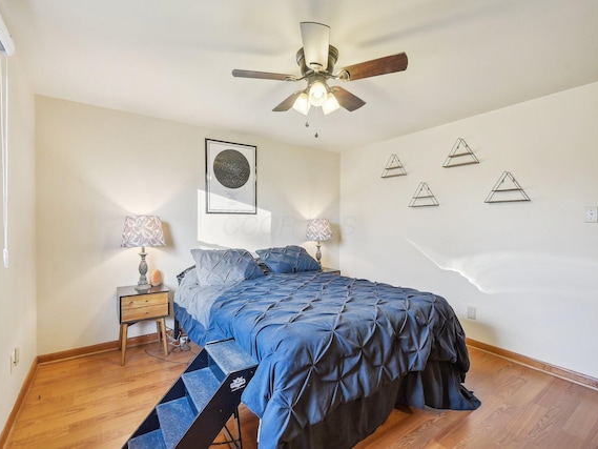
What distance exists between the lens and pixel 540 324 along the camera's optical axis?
2.79 m

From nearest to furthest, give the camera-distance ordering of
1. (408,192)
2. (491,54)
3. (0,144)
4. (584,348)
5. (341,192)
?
(0,144)
(491,54)
(584,348)
(408,192)
(341,192)

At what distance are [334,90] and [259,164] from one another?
1.98 m

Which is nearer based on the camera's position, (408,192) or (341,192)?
(408,192)

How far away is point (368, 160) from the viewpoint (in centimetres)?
434

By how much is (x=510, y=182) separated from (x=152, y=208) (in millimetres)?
3518

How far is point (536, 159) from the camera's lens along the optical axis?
2835 millimetres

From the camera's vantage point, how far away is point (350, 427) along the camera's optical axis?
1694 millimetres

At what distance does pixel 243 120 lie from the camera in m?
3.24

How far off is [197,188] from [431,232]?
2713 millimetres

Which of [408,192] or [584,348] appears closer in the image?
[584,348]

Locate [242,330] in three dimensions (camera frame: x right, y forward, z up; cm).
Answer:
(-33, 180, -62)

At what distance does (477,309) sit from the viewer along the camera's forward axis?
321 centimetres

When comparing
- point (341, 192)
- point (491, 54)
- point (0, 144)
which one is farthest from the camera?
point (341, 192)

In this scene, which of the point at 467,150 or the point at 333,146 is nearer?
the point at 467,150

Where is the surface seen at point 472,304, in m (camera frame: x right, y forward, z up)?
(1.79, 3.25, -0.83)

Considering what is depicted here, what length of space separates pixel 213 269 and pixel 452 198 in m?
2.64

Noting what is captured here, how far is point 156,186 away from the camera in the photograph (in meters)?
3.15

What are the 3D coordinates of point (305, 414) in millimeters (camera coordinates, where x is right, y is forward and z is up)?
(27, 1395, -860)

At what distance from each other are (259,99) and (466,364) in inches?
104

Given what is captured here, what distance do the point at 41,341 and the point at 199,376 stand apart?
1.86m

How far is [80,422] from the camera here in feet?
6.13

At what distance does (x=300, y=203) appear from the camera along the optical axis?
4.31 meters
